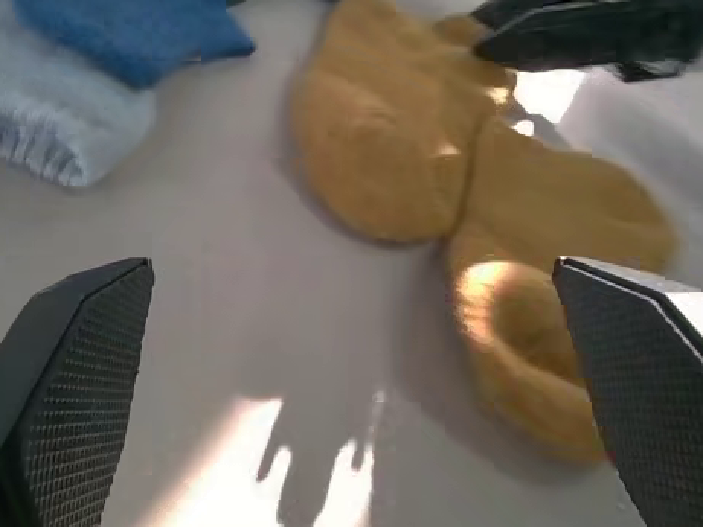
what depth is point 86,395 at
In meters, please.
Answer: 0.072 m
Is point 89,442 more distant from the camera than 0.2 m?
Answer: no
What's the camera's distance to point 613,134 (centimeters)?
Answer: 33.6 cm
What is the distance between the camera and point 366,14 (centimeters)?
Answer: 26.3 cm
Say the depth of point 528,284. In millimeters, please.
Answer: 178 mm
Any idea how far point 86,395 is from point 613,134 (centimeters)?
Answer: 32.8 cm
